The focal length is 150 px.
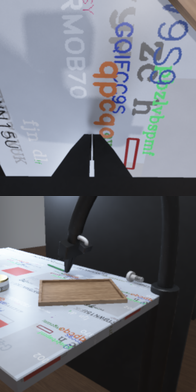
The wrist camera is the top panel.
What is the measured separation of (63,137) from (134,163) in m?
0.080

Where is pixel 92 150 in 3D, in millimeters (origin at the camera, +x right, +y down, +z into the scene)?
(-6, 56, 153)

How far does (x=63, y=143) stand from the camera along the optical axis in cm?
15.2

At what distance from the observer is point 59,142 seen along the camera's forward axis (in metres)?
0.152

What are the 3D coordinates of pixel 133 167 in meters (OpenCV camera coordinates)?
(0.038, 0.076, 0.160)

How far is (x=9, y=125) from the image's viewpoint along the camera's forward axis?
14.6cm

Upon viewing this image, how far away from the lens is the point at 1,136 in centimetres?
15.5

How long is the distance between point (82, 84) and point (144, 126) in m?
0.067

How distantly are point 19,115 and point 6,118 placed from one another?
0.051 feet

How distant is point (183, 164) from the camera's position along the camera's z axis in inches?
5.91

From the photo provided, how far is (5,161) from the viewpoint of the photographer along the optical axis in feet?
0.577

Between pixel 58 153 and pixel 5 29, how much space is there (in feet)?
0.417

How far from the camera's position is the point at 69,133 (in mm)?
144

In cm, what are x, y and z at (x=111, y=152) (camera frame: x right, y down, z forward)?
(0.8, 3.5, 9.4)

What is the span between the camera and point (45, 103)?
13.0 cm

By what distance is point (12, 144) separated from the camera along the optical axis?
16.0 cm

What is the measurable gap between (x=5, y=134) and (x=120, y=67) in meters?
0.139
